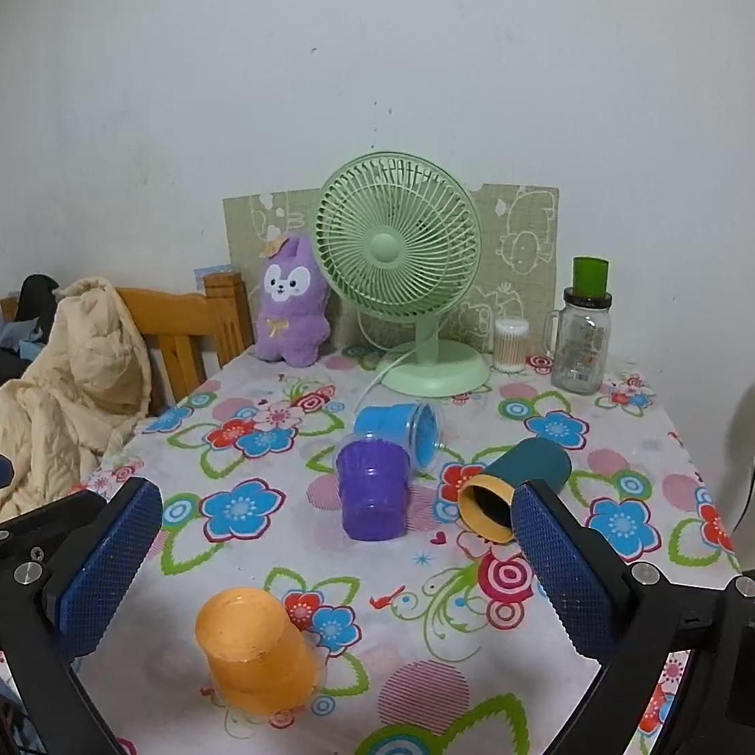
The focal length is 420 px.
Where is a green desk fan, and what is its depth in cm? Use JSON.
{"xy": [398, 228], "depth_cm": 46.8}
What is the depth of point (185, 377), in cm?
91.8
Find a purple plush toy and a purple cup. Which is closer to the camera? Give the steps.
Purple plush toy: at (291, 327), depth ≈ 69.3 cm
Purple cup: at (371, 466), depth ≈ 35.5 cm
Depths: 35.5 < 69.3
Closer: purple cup
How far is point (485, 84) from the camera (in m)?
0.530
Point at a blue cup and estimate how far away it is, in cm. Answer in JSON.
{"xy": [409, 426], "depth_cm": 40.5}
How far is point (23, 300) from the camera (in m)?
0.964
